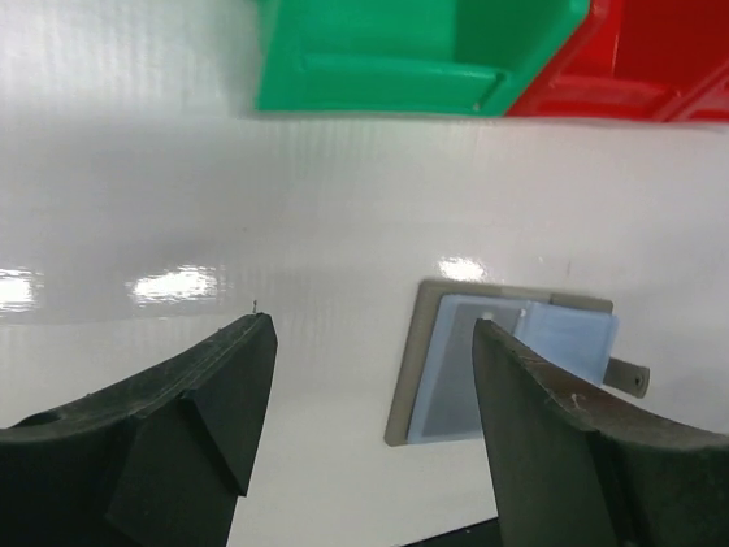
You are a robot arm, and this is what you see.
Query: How long would a straight line from the point at (442, 216) to the point at (390, 463) be? Give it in m.
Result: 0.154 m
Query: Which object, the point at (442, 216) or the point at (99, 239), has more distance to the camera?
Result: the point at (442, 216)
Query: Length of the straight line joining the point at (409, 428) and the point at (99, 239)? Give it in m.
Result: 0.197 m
